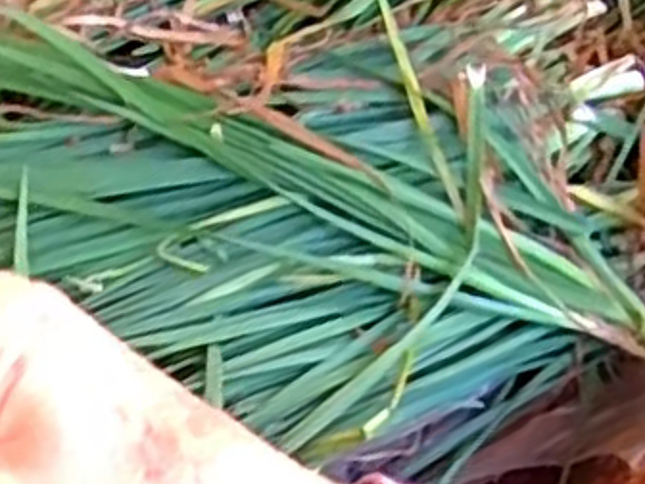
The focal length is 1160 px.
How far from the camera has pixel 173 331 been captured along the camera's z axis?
50.5 centimetres

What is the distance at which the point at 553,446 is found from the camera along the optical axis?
0.568 metres

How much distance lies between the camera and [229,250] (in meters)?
0.522

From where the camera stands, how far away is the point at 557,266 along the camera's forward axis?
1.778 ft

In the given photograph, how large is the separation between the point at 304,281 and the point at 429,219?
65mm

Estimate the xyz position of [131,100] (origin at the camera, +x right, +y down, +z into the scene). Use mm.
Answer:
(-89, -66, 535)

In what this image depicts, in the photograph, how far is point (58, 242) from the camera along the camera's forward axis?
518 millimetres

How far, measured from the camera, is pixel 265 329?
0.508m

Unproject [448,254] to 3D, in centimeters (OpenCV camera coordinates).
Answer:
(5.6, 0.5, 53.0)

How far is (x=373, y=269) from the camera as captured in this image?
1.711ft

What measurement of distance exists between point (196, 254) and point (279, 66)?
111mm

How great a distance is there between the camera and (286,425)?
1.596 ft

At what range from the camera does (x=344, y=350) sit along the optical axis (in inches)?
20.05

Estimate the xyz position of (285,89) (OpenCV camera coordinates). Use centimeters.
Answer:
(-1.9, -7.6, 57.7)
